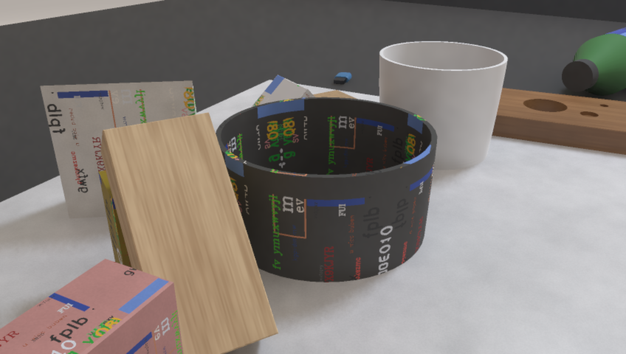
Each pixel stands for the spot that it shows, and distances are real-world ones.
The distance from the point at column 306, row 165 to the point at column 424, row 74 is 10.4 cm.
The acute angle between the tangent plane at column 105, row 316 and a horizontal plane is 0°.
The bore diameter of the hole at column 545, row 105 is 3.7 cm.
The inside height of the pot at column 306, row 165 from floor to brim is 5.9 cm.
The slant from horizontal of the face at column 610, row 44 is 29°.
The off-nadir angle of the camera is 64°.
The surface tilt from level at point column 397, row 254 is 88°.
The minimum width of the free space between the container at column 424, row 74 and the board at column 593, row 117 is 1.3 cm.
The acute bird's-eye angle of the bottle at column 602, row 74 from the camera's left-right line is 42°.
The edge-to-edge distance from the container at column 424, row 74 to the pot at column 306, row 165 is 4.2 cm.
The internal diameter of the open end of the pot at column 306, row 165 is 12.0 cm.
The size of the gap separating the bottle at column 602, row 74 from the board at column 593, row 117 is 2.3 cm.
